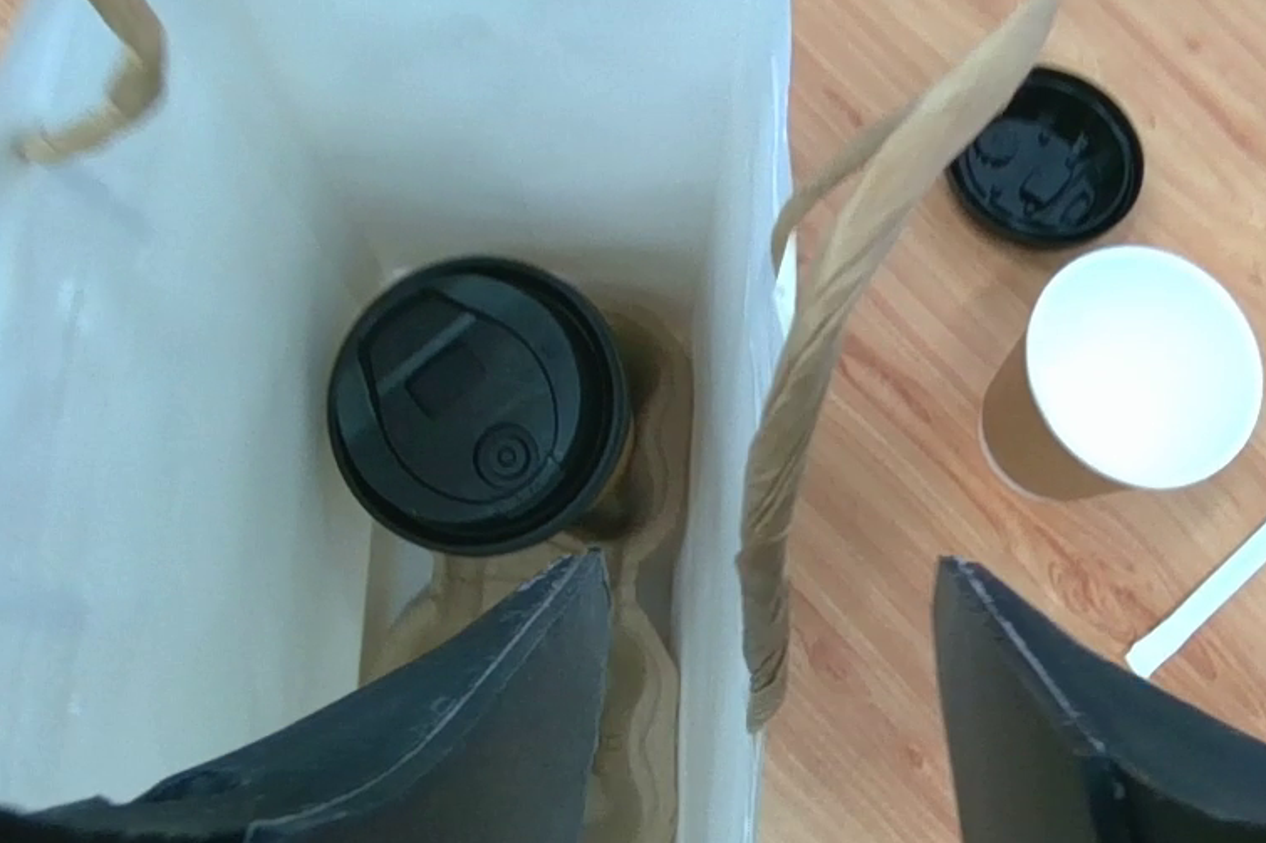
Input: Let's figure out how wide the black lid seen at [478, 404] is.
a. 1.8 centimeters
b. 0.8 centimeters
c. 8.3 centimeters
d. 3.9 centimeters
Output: c
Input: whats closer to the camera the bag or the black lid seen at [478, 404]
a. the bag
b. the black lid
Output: a
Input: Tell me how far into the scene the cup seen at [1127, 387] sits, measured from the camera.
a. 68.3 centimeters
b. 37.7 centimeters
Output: b
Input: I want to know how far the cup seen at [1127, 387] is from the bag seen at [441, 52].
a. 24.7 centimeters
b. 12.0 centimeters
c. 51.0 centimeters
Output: a
